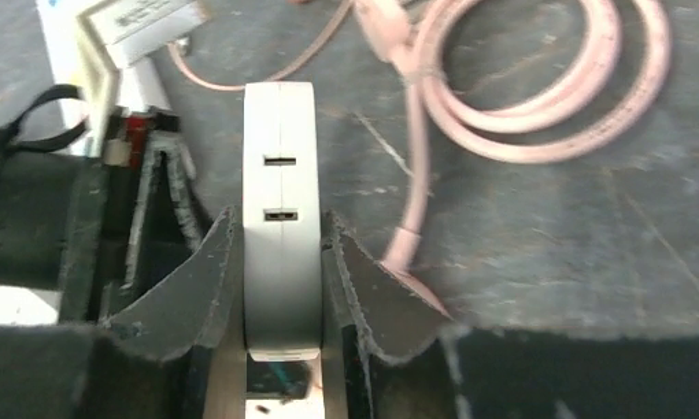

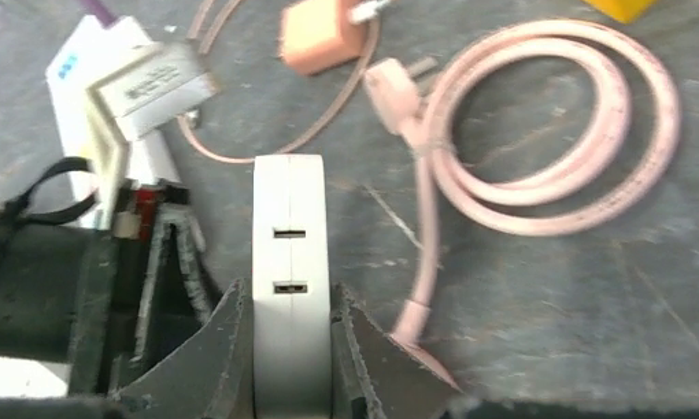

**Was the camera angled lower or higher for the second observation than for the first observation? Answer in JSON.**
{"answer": "higher"}

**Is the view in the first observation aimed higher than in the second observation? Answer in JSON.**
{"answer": "no"}

